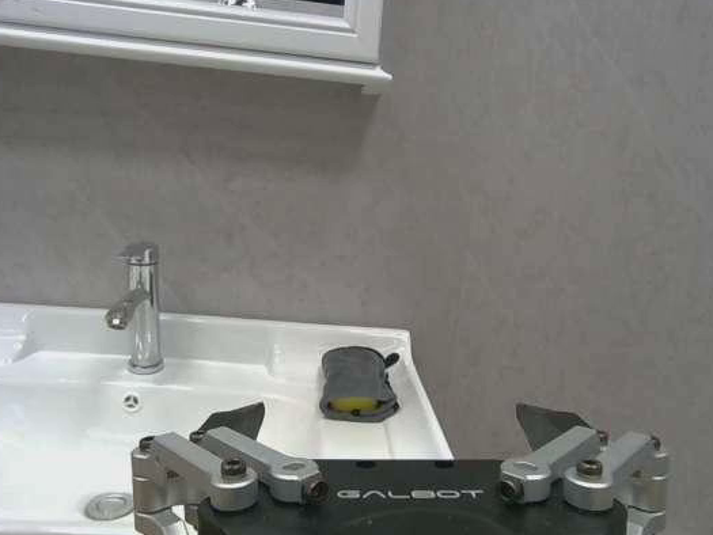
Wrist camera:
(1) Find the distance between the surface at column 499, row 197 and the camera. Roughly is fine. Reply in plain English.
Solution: It's about 86 centimetres away.
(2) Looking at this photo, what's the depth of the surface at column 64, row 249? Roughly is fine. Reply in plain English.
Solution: It's 83 centimetres away.
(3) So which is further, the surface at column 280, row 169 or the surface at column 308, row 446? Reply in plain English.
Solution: The surface at column 280, row 169, I'd say.
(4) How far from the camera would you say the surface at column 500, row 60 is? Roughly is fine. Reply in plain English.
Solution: Roughly 82 centimetres from the viewpoint.
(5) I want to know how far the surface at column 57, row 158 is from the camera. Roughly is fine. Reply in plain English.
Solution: Looks like 80 centimetres.
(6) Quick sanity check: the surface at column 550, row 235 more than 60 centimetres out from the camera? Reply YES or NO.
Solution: YES
